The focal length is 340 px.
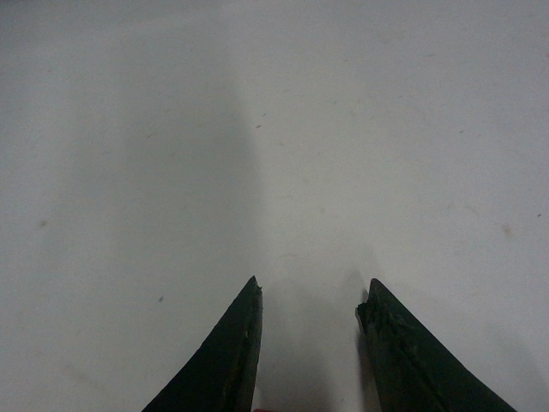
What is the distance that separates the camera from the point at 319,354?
0.099m

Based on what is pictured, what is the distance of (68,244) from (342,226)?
96 millimetres

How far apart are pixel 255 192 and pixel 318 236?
0.028 m

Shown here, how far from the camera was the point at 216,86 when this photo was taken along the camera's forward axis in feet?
0.491

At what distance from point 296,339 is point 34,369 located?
0.079 m

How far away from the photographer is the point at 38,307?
0.365 ft

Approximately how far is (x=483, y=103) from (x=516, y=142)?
21mm

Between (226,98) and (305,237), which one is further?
(226,98)

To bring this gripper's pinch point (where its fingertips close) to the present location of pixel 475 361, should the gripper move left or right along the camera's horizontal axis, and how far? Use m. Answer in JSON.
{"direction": "right", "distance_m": 0.045}

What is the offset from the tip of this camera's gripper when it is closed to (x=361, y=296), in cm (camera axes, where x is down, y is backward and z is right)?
(0.3, -0.5, 1.5)

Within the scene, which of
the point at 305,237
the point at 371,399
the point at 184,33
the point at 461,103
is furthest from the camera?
the point at 184,33

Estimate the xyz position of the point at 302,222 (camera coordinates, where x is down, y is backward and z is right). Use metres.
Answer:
(0.003, -0.119, 0.007)

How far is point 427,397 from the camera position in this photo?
2.51 inches

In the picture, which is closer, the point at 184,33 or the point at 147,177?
the point at 147,177

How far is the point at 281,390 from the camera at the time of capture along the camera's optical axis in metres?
0.096

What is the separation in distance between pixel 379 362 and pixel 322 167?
0.069 metres

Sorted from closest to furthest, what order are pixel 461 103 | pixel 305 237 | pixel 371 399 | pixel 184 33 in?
pixel 371 399
pixel 305 237
pixel 461 103
pixel 184 33

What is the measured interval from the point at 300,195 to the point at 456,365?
0.237ft

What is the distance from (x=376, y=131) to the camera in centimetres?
13.4

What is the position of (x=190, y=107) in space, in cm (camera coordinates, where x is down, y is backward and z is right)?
(-4.5, -14.5, -3.8)

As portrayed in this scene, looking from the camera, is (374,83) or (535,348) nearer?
(535,348)

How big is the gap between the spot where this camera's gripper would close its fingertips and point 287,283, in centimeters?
1.1

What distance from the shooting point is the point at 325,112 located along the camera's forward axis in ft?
0.459

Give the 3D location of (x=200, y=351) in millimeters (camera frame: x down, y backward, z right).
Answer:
(29, -71, -17)

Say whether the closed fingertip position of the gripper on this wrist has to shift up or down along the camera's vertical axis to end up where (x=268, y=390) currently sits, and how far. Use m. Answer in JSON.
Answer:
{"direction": "down", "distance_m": 0.027}

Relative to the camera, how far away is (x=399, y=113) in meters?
0.138

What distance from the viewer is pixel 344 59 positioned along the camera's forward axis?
0.153 m
